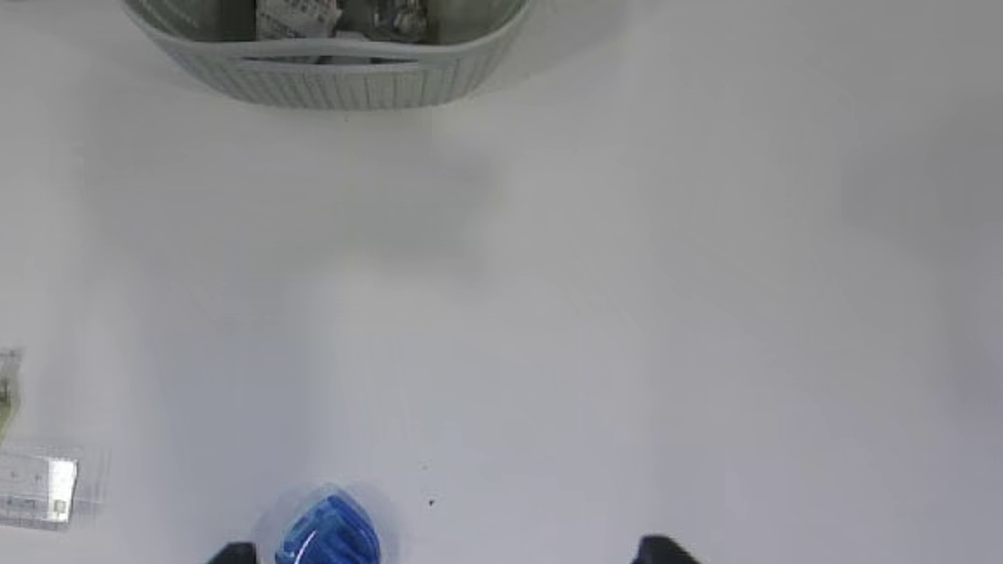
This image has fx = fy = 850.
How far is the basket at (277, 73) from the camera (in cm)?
29.4
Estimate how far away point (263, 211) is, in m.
0.37
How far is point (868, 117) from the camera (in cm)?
38.0
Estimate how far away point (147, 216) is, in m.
0.37
